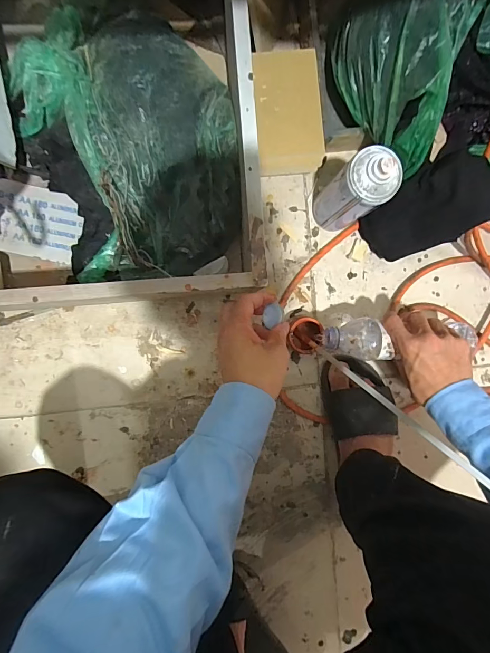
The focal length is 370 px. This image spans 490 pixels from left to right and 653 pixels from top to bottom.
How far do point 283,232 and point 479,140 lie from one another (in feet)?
0.962

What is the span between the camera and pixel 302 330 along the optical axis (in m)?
0.561

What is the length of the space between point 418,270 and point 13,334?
0.631 meters

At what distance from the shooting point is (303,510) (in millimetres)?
600

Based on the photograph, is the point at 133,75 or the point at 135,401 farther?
the point at 135,401

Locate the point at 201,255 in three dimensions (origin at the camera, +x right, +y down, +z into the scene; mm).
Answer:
(-59, -96, 499)

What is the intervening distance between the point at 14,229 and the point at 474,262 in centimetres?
70.8

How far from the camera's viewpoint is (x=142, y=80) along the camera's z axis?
1.507ft

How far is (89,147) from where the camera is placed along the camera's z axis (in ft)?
1.566

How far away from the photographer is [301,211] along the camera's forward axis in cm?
57.2

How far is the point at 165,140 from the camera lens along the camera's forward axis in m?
0.463

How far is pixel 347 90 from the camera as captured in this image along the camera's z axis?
49.8cm

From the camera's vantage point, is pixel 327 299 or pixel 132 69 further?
pixel 327 299

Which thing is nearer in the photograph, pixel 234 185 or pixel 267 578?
pixel 234 185

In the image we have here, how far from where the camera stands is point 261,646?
21.68 inches

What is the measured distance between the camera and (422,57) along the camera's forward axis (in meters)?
0.408

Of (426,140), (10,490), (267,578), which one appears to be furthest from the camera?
(267,578)

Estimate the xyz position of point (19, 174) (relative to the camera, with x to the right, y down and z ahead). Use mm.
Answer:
(-295, -198, 489)

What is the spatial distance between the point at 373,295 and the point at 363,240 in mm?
90

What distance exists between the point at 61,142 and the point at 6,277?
20.1cm

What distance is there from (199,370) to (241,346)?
0.750 ft

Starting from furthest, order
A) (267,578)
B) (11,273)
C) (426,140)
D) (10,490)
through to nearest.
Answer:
(267,578) → (11,273) → (426,140) → (10,490)

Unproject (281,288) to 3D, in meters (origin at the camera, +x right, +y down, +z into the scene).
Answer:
(0.058, -0.059, 0.576)
